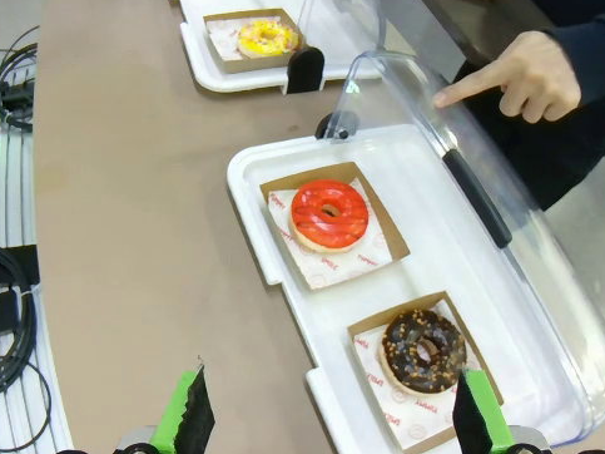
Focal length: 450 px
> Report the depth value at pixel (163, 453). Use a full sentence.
The camera sees pixel (163, 453) at a depth of 3.7 in.
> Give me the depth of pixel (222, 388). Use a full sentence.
Along the camera's viewing axis, pixel (222, 388) is 16.5 in out.
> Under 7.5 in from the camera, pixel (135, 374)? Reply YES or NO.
NO
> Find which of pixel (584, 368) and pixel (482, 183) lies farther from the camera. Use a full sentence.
Looking at pixel (584, 368) and pixel (482, 183), the one further back is pixel (482, 183).
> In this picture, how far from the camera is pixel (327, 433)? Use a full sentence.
The depth at pixel (327, 433) is 16.2 in.
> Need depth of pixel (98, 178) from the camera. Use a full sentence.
Pixel (98, 178) is at a depth of 20.6 in.
